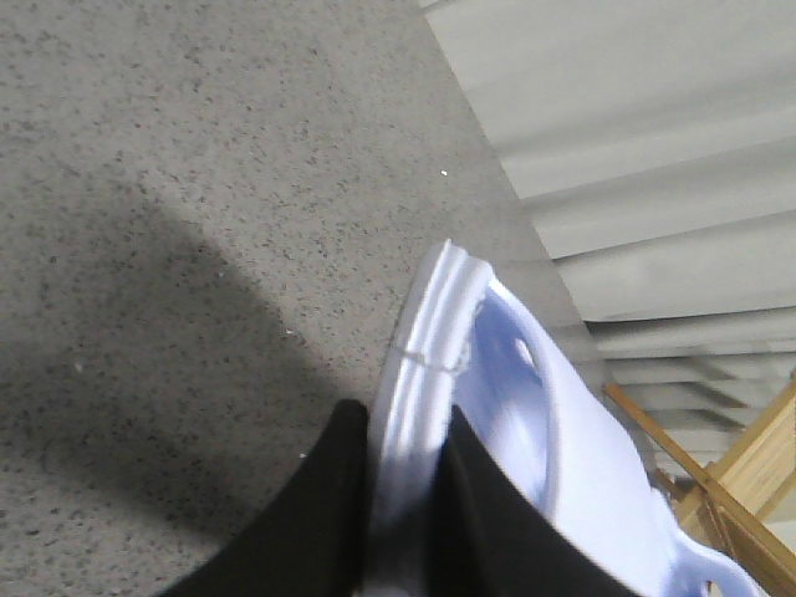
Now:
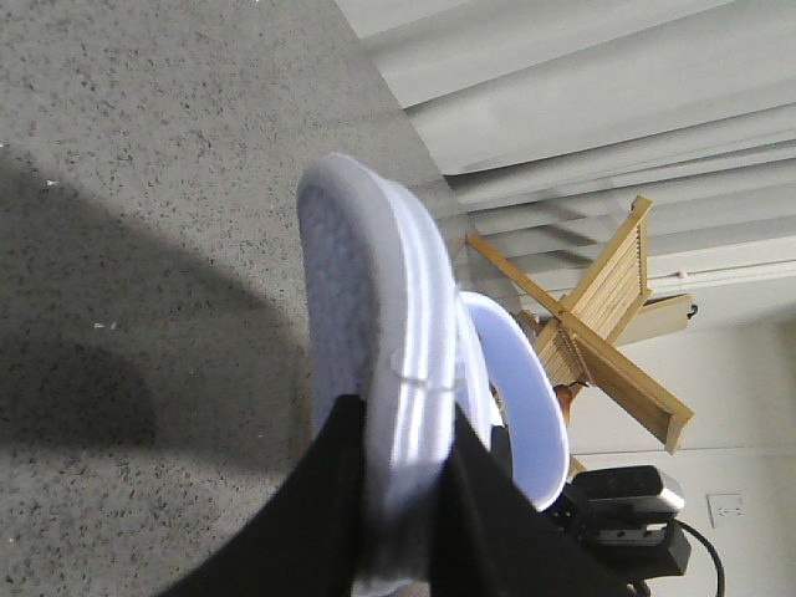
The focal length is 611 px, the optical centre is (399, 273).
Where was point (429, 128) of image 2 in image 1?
[576, 278]
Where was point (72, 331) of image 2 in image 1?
[288, 455]
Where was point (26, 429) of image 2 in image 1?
hidden
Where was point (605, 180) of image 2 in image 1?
[760, 344]
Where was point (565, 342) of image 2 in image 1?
[709, 514]
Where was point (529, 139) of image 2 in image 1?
[678, 297]
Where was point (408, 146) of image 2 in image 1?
[555, 293]
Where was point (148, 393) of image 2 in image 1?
hidden
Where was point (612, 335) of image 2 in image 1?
[762, 511]
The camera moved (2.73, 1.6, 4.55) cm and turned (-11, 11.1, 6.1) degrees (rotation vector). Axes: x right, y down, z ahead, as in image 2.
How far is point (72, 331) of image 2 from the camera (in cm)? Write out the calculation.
In image 1: (288, 455)
Lens distortion: small
Corrected for the turn = (288, 455) rotated by (11, -11.1, -6.1) degrees = (181, 356)
Shift in x = 181 - 72 = 109 px
Pixels from centre = 181 - 399 = -218 px
Depth = (focal length × move right - pixels from centre × move ahead) / shift = (611 × 2.73 - (-218) × 4.55) / 109 = (1668.03 - (-991.9)) / 109 = 2659.93 / 109 = 24.4 cm
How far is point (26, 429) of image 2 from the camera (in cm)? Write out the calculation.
In image 1: hidden, so can't triangulate
Depth by eye ≈ 22.7 cm
